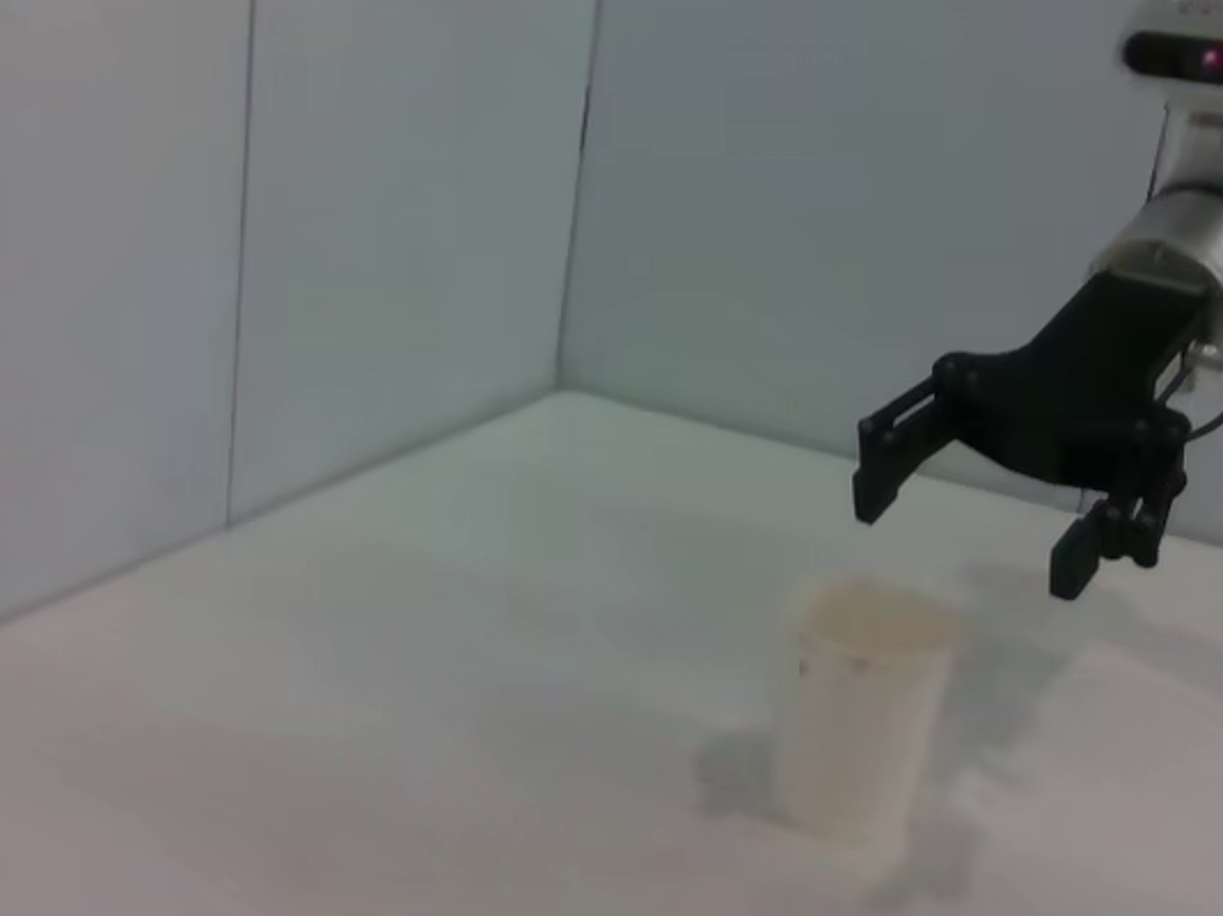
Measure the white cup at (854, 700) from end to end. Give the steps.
Physical size ~ 10.0 cm
Edges: (817, 837), (886, 586)
Apparent size = sqrt((886 - 817)**2 + (837 - 586)**2) = 260 px
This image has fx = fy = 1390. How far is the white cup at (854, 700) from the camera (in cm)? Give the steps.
Distance from the camera = focal length * physical size / apparent size = 1390 * 10.0 / 260 = 53.5 cm
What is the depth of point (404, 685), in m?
0.599
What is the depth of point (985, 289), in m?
0.926
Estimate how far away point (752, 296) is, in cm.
99.4
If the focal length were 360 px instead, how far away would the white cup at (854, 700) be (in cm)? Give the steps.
Distance from the camera = focal length * physical size / apparent size = 360 * 10.0 / 260 = 13.8 cm
